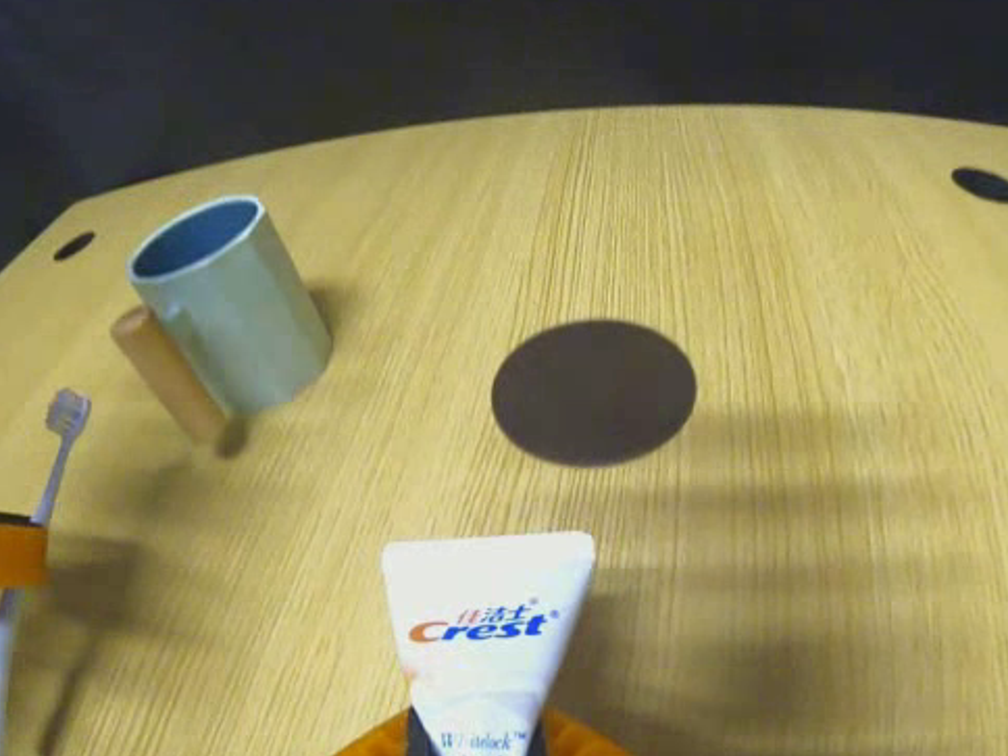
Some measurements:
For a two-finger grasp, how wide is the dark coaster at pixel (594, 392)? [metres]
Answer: 0.101 metres
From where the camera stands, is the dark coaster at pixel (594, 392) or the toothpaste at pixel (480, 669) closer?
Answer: The toothpaste
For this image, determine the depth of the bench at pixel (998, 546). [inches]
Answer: 8.2 inches
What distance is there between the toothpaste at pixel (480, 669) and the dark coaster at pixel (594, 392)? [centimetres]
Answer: 21.2 centimetres
